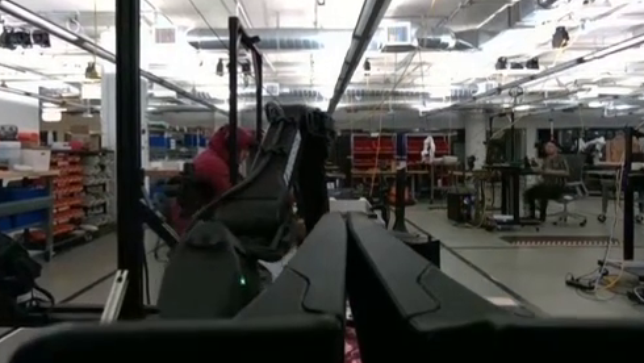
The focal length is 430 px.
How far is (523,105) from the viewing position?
18.616 feet

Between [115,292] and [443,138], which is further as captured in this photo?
[443,138]

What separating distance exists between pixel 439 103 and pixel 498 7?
4.500 feet

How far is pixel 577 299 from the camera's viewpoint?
325.8cm

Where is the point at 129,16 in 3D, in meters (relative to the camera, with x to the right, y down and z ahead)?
(-0.351, -0.300, 0.745)

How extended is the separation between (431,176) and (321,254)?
5.73 meters

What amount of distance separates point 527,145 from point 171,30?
4.72m

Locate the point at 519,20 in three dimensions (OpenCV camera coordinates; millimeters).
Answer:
(2055, -1677, 4446)

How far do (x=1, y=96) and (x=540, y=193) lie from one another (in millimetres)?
6712

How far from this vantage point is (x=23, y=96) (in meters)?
5.03

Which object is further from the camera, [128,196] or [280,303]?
[128,196]

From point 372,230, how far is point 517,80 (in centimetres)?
618.9

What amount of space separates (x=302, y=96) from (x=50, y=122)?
3.15 meters

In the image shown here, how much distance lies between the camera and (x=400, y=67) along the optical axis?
5.42m

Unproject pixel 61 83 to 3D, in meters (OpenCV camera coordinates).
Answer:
(-3.246, -1.216, 5.076)

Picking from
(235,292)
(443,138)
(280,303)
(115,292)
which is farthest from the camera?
(443,138)

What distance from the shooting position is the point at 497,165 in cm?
554.8

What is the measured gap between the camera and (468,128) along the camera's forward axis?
572.4 cm

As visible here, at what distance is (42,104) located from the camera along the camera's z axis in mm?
5094

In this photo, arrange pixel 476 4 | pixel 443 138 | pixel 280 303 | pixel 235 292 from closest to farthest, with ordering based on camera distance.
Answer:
pixel 280 303
pixel 235 292
pixel 476 4
pixel 443 138

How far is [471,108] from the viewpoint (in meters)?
5.71

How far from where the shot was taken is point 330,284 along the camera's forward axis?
69mm
